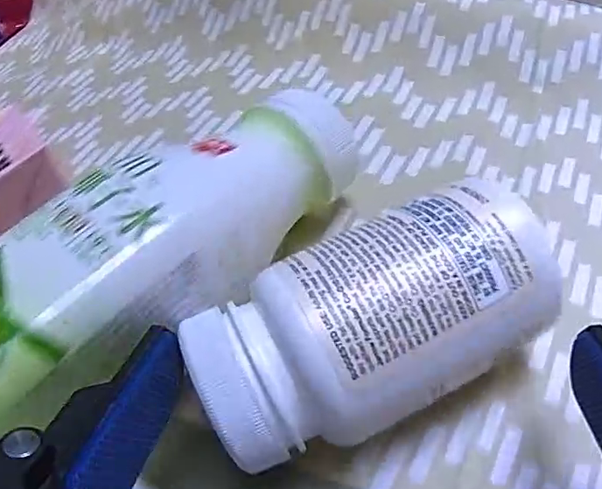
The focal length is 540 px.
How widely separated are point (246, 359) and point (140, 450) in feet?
0.092

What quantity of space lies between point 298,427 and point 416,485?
4.4 centimetres

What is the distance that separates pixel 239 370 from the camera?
10.1 cm

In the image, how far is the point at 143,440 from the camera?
9.8cm

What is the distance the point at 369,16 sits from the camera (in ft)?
0.781

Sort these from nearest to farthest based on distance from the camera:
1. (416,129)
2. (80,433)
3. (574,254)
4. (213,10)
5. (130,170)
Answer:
1. (80,433)
2. (130,170)
3. (574,254)
4. (416,129)
5. (213,10)

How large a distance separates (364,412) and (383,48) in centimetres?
18.0

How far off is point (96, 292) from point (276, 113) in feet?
0.251

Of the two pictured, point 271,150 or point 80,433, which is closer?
point 80,433

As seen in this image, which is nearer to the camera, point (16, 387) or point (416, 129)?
point (16, 387)

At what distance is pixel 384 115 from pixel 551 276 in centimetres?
12.3

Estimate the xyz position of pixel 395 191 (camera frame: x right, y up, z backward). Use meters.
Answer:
(0.033, 0.019, -0.186)

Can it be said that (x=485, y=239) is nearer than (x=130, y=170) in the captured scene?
Yes

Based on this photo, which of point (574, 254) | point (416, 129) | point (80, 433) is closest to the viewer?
point (80, 433)

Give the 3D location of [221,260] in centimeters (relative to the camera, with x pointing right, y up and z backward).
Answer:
(-1.9, -0.4, -12.6)

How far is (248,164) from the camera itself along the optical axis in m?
0.138

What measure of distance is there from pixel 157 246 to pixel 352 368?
0.162ft

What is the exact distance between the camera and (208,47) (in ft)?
0.856

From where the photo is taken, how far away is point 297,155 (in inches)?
5.87

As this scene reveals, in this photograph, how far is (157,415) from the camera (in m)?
0.104

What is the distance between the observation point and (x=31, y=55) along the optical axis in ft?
0.987

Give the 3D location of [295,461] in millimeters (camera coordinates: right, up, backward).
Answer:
(-3, -56, -132)

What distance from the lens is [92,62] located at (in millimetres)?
276
